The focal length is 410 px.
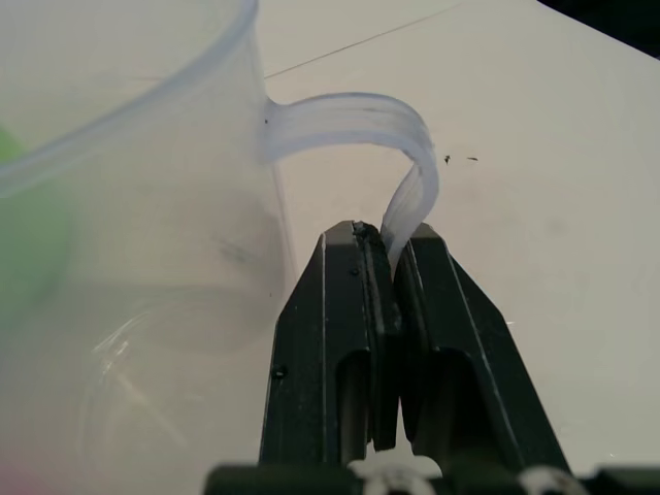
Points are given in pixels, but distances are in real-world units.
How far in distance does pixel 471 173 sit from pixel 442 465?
0.162 meters

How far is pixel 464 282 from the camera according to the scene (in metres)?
0.066

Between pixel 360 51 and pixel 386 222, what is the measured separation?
23.8 cm

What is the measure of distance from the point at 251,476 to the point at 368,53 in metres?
0.276

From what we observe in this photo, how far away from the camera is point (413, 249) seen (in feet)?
0.228

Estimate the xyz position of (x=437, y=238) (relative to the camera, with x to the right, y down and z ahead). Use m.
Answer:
(0.019, -0.001, 0.072)

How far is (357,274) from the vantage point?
0.067 m

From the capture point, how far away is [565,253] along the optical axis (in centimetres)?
17.1

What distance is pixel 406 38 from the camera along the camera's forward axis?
0.923 ft

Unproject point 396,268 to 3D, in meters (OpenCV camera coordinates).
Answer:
(0.011, 0.004, 0.071)

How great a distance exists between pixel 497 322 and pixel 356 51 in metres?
0.257

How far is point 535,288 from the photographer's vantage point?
0.163 metres

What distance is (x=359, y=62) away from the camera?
0.882ft

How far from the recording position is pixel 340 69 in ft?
0.862

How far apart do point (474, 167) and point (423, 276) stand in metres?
0.154

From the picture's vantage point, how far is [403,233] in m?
0.072

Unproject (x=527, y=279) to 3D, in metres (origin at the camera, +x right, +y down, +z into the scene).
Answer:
(0.081, 0.015, 0.166)
